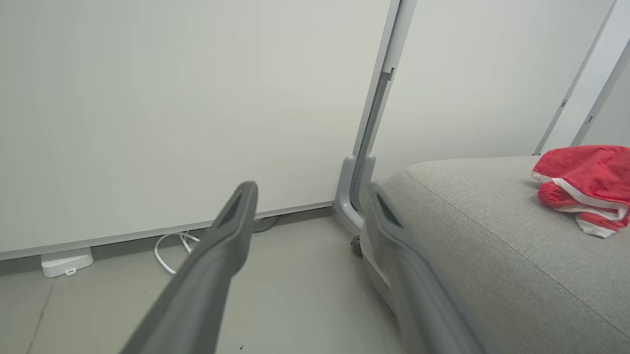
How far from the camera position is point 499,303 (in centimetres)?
36.6

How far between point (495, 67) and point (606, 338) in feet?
2.911

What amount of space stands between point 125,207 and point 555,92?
164.4 centimetres

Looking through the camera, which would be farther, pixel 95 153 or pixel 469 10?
pixel 469 10

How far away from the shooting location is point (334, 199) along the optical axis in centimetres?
89.3

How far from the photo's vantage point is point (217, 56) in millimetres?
528

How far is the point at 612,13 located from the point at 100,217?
1893mm

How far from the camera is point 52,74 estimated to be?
430 millimetres

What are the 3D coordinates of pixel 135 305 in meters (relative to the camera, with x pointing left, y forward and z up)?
(0.372, 0.565, -0.267)

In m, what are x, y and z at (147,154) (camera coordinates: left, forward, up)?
(0.345, 0.560, 0.047)

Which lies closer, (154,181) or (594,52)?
(154,181)

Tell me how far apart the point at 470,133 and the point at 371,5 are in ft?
2.181

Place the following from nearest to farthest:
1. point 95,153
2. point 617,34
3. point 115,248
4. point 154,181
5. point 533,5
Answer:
point 95,153 → point 154,181 → point 115,248 → point 533,5 → point 617,34

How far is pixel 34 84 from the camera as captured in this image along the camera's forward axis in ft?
1.392

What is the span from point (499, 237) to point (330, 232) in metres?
0.536

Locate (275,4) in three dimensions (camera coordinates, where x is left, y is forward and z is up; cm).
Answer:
(7.8, 52.9, 34.3)

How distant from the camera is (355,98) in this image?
0.728m

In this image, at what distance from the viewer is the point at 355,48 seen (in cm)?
65.5

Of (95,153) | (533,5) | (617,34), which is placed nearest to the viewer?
(95,153)

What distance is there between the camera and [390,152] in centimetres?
89.9

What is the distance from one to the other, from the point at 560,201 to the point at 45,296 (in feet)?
3.183

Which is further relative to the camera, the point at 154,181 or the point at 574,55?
the point at 574,55

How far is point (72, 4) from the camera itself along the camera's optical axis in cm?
39.8
